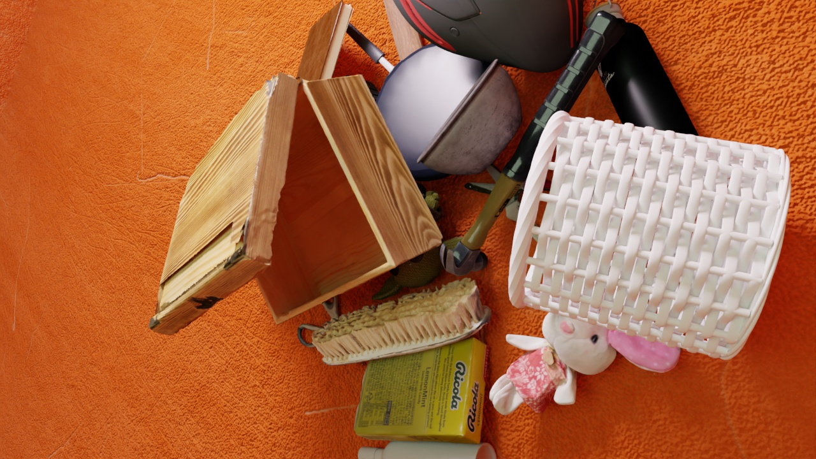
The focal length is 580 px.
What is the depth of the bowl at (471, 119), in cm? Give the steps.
Opposite edges: (505, 69), (428, 167)
Physical size across the line of sight: about 14.3 cm
Size in the image = sqrt((505 - 428)^2 + (167 - 69)^2) = 125 px
Distance from the camera = focal length * physical size / size in the image = 580 * 14.3 / 125 = 66.4 cm
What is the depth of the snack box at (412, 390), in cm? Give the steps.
Opposite edges: (360, 391), (485, 390)
Physical size across the line of sight: about 15.9 cm
Size in the image = sqrt((485 - 360)^2 + (391 - 390)^2) = 125 px
Distance from the camera = focal length * physical size / size in the image = 580 * 15.9 / 125 = 73.8 cm
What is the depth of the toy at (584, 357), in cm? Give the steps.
Opposite edges: (497, 411), (678, 348)
Physical size across the line of sight: about 20.7 cm
Size in the image = sqrt((678 - 497)^2 + (411 - 348)^2) = 192 px
Distance from the camera = focal length * physical size / size in the image = 580 * 20.7 / 192 = 62.5 cm
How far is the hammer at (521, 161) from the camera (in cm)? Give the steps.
Opposite edges: (621, 15), (451, 273)
Physical size across the line of sight: about 34.8 cm
Size in the image = sqrt((621 - 451)^2 + (273 - 15)^2) = 309 px
Distance from the camera = focal length * physical size / size in the image = 580 * 34.8 / 309 = 65.3 cm
